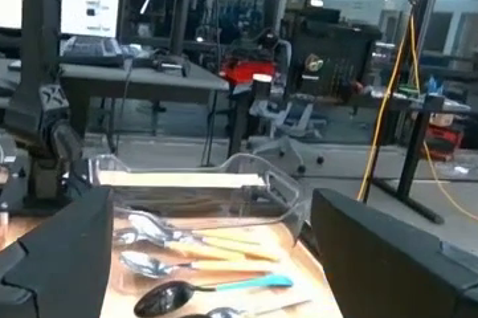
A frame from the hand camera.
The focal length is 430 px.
Query: Where should a robot be, right or left of the silver spoon at pixel (143, 264), to push it away from the side edge of the picture it's nearest?
Result: left
Query: Pushing the light-blue handle at pixel (270, 281) away from the silver spoon at pixel (143, 264): left or right, camera view?
Result: right
